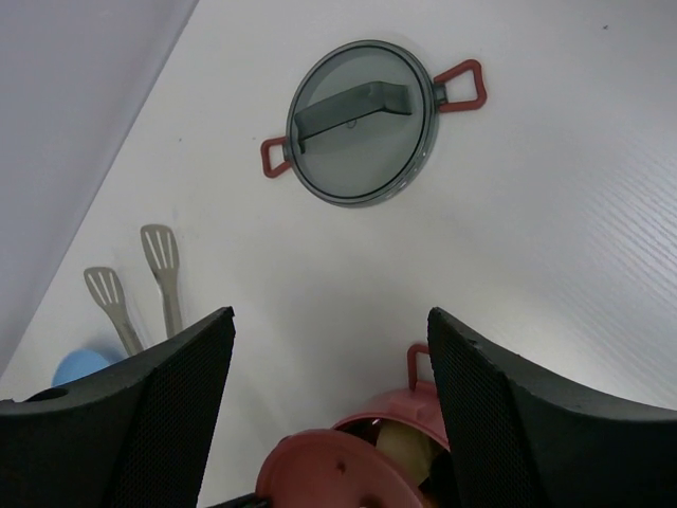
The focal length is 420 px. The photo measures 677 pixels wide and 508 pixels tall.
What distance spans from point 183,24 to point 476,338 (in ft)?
1.77

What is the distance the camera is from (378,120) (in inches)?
13.61

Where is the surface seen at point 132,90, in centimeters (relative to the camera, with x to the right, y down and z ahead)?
(-26.1, -21.2, 52.2)

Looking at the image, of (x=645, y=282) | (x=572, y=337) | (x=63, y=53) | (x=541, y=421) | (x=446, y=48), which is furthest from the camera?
(x=63, y=53)

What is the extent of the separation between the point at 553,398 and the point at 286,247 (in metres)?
0.35

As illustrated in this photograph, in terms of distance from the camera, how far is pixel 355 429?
30.8 cm

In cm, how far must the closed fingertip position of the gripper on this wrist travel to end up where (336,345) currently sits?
24.1

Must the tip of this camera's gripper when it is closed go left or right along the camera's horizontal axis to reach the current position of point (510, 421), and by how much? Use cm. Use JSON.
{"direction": "right", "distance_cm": 3.8}

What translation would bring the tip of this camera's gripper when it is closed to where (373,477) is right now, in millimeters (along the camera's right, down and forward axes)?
(26, 120, 113)

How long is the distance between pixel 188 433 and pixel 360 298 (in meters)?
0.27

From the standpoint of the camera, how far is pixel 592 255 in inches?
11.08

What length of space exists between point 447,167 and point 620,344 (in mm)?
174

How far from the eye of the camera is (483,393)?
0.10 m

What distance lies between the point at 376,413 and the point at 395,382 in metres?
0.07

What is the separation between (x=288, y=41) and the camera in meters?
0.41

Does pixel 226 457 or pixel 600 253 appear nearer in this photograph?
pixel 600 253

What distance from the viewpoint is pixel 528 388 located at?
80mm

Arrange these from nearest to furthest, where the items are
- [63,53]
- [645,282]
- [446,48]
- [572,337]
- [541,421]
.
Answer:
[541,421] < [645,282] < [572,337] < [446,48] < [63,53]

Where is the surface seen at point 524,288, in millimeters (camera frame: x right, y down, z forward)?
(136, 23, 303)

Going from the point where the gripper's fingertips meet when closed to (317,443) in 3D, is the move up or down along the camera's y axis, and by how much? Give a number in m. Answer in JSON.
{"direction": "down", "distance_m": 0.107}

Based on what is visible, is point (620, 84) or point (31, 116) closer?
point (620, 84)

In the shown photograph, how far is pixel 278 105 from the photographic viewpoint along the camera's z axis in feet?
1.36

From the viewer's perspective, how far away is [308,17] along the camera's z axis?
401 mm

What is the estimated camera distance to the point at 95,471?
0.06 m

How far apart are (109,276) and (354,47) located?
427mm

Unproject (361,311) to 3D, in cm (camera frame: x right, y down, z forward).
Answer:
(2.0, 4.8, 37.0)

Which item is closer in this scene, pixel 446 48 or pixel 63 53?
pixel 446 48
